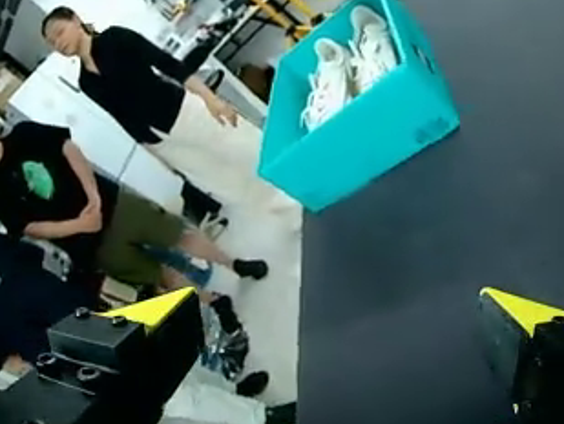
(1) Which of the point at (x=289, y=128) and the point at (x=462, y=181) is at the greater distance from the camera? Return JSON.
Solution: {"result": "point at (x=289, y=128)"}
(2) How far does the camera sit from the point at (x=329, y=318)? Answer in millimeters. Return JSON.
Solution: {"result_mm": 537}
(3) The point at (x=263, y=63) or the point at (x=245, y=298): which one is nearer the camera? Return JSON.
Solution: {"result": "point at (x=245, y=298)"}
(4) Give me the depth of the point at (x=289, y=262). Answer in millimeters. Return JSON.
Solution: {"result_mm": 2050}
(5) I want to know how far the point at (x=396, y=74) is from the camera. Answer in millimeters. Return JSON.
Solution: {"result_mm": 447}
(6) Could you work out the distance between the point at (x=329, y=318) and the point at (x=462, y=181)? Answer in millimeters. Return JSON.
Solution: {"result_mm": 265}
